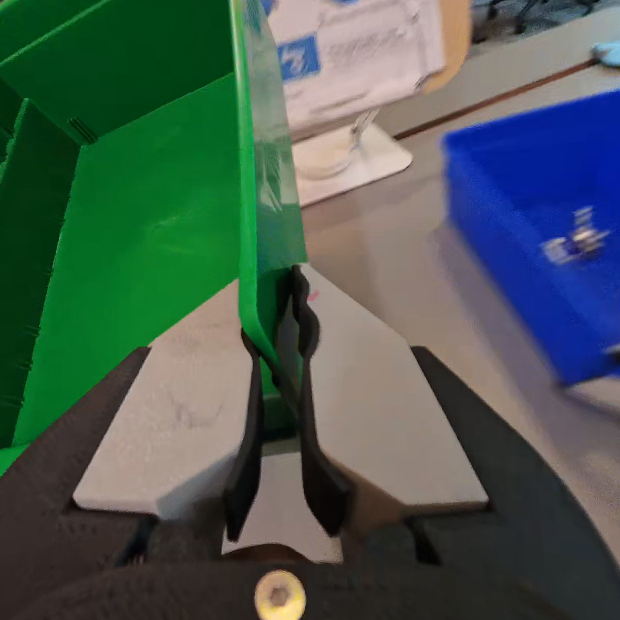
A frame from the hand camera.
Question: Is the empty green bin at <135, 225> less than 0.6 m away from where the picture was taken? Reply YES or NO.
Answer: YES

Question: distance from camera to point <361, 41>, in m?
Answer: 0.475 m

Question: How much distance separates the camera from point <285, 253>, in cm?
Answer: 14.0 cm

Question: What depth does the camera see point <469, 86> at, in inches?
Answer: 29.5 in

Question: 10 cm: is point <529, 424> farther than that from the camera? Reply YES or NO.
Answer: YES

